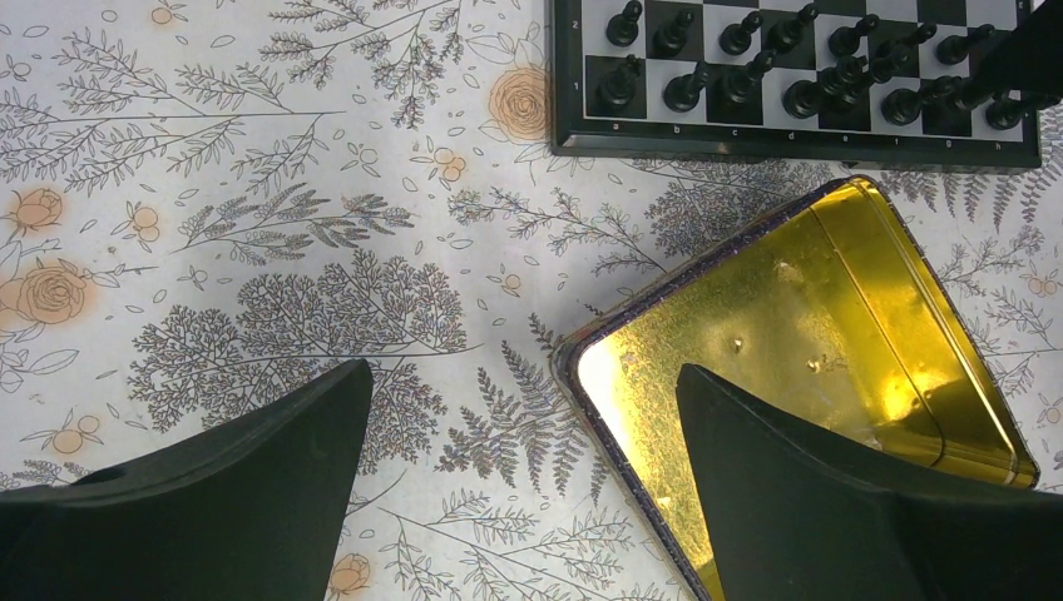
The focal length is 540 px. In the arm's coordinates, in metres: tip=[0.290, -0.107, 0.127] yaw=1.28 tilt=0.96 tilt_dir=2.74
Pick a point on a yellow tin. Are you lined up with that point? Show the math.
Yellow tin: pixel (802, 313)
Going straight down, the gripper lands at: (493, 362)
Error right in the image ≈ 0.168 m
Error up in the image ≈ 0.026 m
Image right, in the arm's axes = (cos(yaw), sin(yaw)) = (cos(1.28), sin(1.28)) = (0.287, 0.958)
Image up, in the arm's axes = (-sin(yaw), cos(yaw)) = (-0.958, 0.287)
Move = error right * image right + error up * image up = 0.168 * (0.287, 0.958) + 0.026 * (-0.958, 0.287) = (0.023, 0.168) m
Target = tip + move = (0.290, -0.107) + (0.023, 0.168) = (0.313, 0.061) m
Distance to move = sqrt(0.023^2 + 0.168^2) = 0.170 m
Lined up (within 0.02 m)? 0.170 >= 0.02, so no
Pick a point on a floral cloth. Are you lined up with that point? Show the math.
Floral cloth: pixel (251, 251)
Going straight down, the gripper lands at: (493, 362)
Error right in the image ≈ -0.116 m
Error up in the image ≈ 0.053 m
Image right, in the arm's axes = (cos(yaw), sin(yaw)) = (cos(1.28), sin(1.28)) = (0.287, 0.958)
Image up, in the arm's axes = (-sin(yaw), cos(yaw)) = (-0.958, 0.287)
Move = error right * image right + error up * image up = -0.116 * (0.287, 0.958) + 0.053 * (-0.958, 0.287) = (-0.084, -0.096) m
Target = tip + move = (0.290, -0.107) + (-0.084, -0.096) = (0.206, -0.203) m
Distance to move = sqrt((-0.084)^2 + (-0.096)^2) = 0.128 m
Lined up (within 0.02 m)? 0.128 >= 0.02, so no
